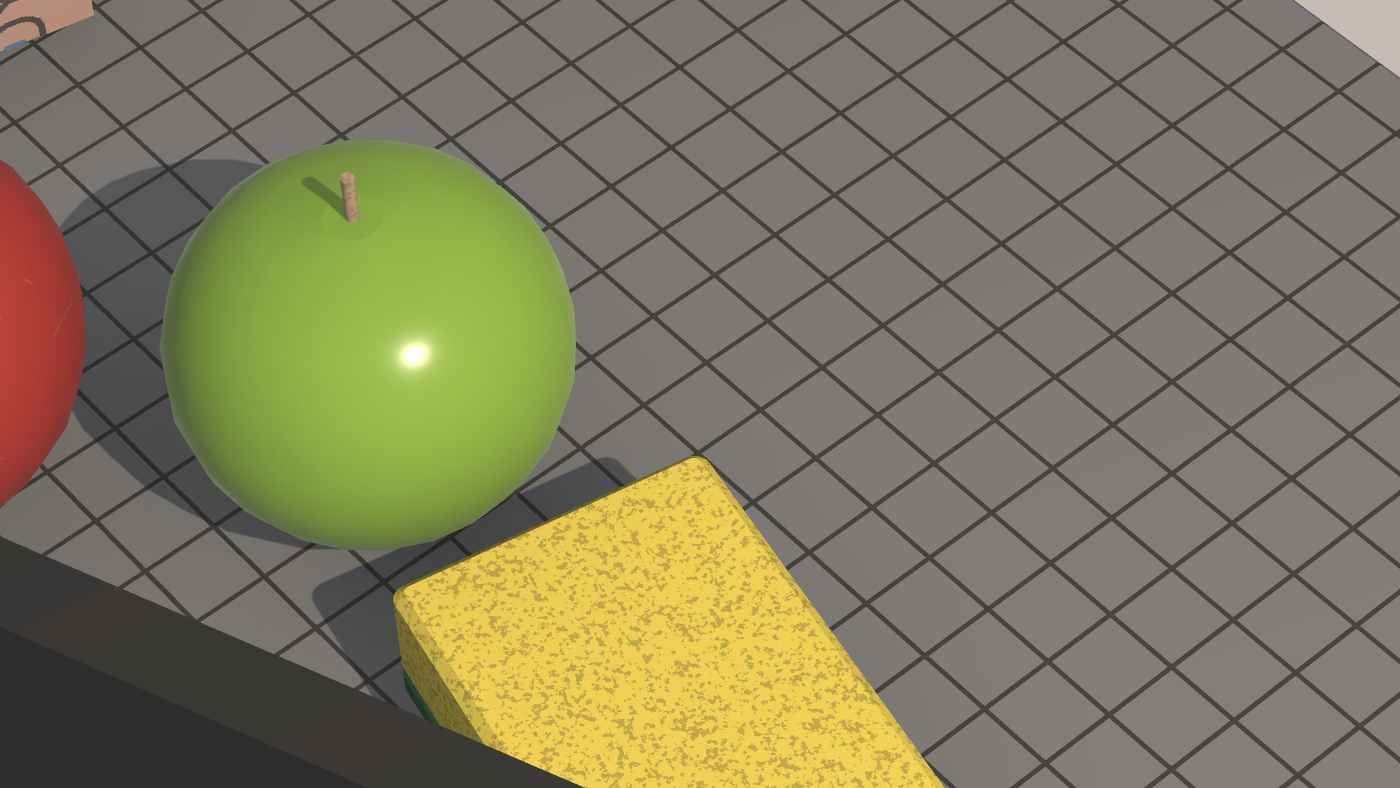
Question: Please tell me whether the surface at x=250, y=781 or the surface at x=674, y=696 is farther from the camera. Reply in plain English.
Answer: The surface at x=674, y=696 is farther.

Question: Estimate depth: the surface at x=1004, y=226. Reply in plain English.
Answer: Roughly 80.2 cm.

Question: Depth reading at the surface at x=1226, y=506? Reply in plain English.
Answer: Looks like 75.7 cm.

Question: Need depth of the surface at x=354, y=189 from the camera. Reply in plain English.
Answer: Around 70.9 cm.

